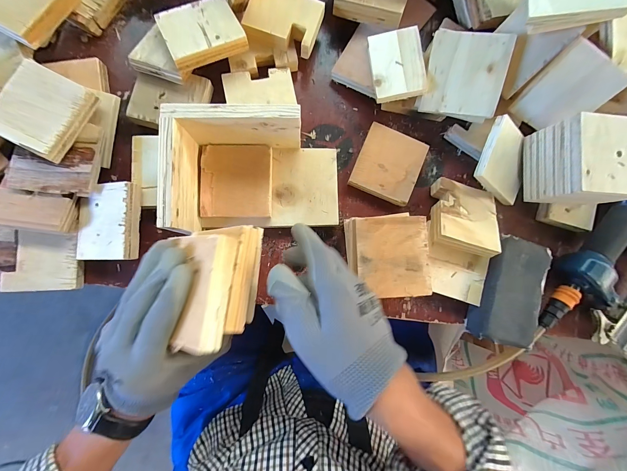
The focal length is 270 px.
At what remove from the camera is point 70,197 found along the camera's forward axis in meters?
0.321

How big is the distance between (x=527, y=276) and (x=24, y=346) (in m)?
1.372

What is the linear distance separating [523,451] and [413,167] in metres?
0.479

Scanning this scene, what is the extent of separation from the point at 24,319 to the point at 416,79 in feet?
4.254

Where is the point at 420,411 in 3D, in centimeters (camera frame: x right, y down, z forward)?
(8.7, 14.3, 21.8)

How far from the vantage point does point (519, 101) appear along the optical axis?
1.169ft

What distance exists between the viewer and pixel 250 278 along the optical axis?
23.9 centimetres

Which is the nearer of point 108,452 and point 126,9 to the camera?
point 108,452

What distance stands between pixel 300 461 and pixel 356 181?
0.320 meters

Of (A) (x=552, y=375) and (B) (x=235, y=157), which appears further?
(A) (x=552, y=375)

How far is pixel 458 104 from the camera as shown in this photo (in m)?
0.341

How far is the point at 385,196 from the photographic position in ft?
1.184

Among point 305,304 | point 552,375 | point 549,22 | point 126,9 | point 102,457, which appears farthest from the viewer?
point 552,375

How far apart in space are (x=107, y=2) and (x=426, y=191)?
1.638 feet

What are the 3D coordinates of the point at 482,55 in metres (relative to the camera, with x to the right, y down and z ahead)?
(0.202, -0.215, 0.321)

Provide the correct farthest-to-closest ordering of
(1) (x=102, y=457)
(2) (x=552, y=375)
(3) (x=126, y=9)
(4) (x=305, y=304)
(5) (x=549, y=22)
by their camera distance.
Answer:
1. (2) (x=552, y=375)
2. (3) (x=126, y=9)
3. (5) (x=549, y=22)
4. (1) (x=102, y=457)
5. (4) (x=305, y=304)

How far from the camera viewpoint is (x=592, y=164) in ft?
0.971

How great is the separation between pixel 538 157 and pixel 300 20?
0.351 meters

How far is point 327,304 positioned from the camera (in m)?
0.217

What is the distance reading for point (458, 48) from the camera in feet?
1.064

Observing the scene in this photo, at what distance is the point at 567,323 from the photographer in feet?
1.303

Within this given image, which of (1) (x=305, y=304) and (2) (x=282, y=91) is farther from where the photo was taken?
(2) (x=282, y=91)

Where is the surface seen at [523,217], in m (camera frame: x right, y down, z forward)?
(0.304, -0.025, 0.386)
